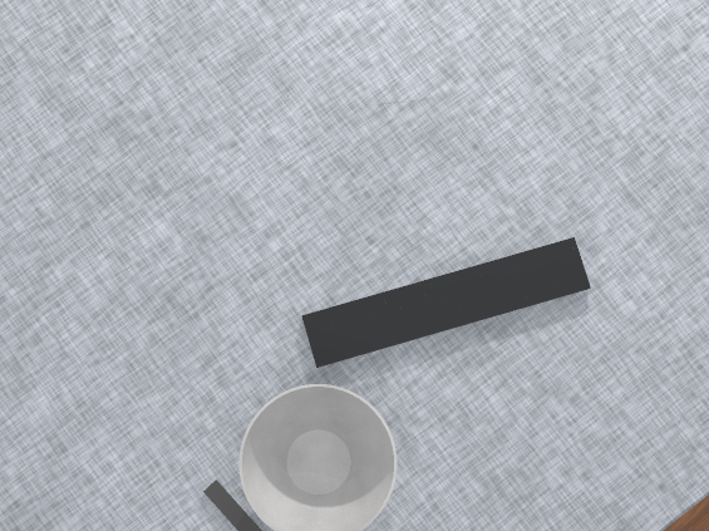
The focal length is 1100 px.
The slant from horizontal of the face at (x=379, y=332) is 0°.
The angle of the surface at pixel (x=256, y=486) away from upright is 32°.
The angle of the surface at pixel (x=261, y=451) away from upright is 35°.
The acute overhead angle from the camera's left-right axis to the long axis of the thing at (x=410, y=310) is 16°.
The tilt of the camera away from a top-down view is 9°.
